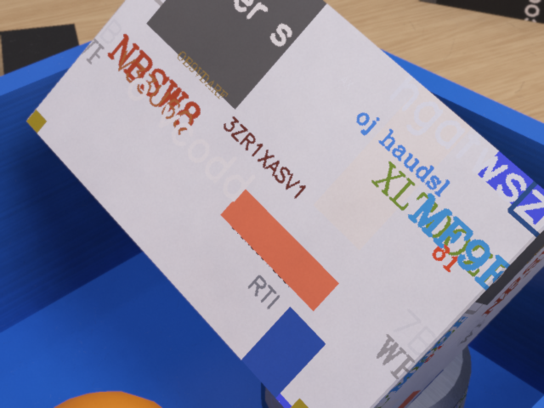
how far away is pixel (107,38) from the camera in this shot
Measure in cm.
34.0 cm
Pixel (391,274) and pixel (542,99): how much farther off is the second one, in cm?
31.7 cm
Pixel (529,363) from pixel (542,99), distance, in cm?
25.2 cm
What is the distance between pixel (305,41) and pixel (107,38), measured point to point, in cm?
7.7 cm
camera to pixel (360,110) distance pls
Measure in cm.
30.1 cm
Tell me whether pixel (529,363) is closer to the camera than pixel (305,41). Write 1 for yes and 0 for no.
0
